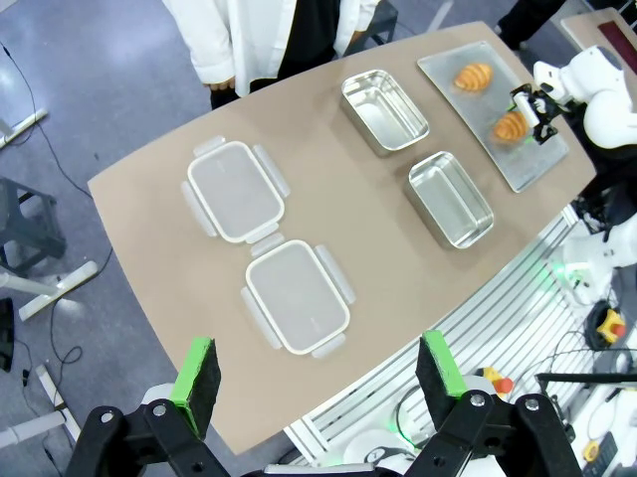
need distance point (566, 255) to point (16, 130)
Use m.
2.534 meters

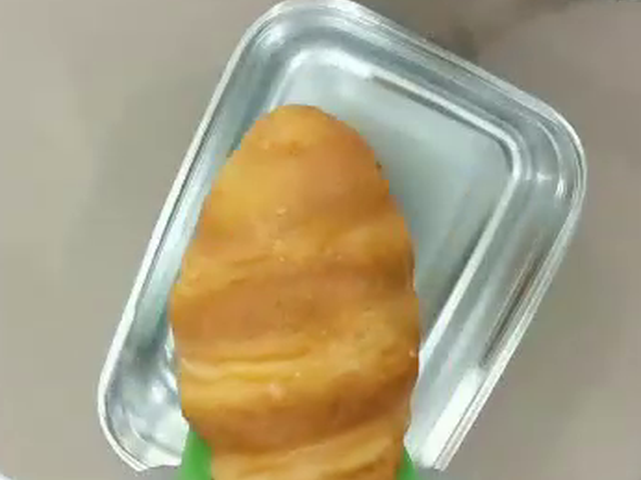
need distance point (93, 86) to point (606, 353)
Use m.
0.256 meters

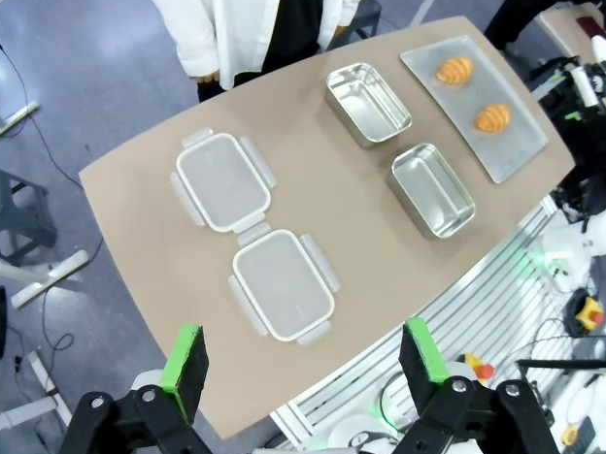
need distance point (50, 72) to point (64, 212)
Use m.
0.952 meters

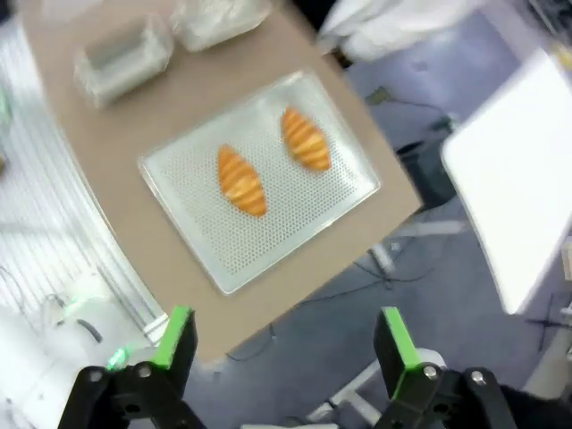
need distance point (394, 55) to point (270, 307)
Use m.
1.903 meters

